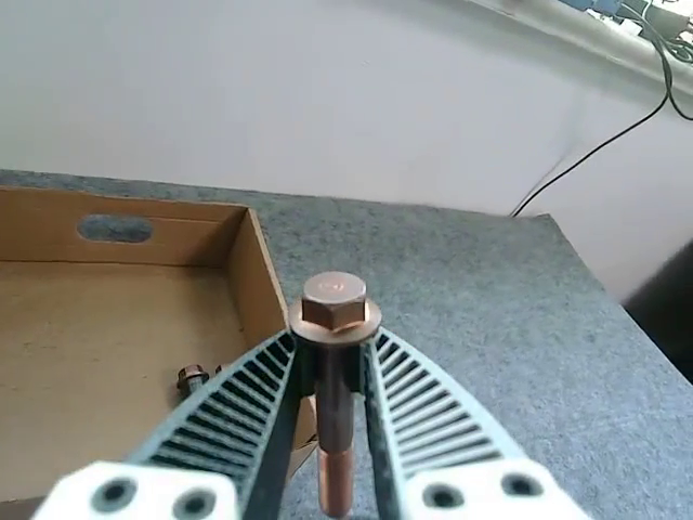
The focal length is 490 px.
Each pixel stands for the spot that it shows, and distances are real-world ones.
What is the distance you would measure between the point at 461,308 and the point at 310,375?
0.43 m

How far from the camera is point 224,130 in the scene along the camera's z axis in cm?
43.5

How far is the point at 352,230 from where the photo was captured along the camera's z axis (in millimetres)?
538

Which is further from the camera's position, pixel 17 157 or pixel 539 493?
pixel 17 157

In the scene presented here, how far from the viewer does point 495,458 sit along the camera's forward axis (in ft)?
0.26

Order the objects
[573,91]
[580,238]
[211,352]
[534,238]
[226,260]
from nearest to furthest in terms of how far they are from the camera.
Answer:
1. [211,352]
2. [226,260]
3. [573,91]
4. [534,238]
5. [580,238]

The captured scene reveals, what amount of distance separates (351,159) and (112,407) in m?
0.34

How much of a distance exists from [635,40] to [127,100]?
537 mm

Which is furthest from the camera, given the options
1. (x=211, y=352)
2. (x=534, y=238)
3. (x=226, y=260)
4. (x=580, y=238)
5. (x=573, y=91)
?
(x=580, y=238)

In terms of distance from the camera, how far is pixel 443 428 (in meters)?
0.09

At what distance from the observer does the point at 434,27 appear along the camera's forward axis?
17.51 inches

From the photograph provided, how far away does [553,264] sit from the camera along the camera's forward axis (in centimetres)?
69.3

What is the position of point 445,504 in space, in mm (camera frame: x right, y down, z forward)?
(16, 38, 75)

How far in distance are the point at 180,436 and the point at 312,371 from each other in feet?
0.13

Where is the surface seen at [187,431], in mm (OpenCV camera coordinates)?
(-26, 30, 84)

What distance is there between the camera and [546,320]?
1.895 ft

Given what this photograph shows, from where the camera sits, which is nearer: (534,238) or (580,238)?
(534,238)

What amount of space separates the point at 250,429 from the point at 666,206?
3.341 feet

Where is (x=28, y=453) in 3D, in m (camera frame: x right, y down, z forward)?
(-0.167, 0.107, 0.264)

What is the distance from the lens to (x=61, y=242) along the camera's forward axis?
0.34 metres

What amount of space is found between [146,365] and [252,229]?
12.5 cm

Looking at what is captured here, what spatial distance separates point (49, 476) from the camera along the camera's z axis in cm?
26.1

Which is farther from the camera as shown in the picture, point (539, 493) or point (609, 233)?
point (609, 233)
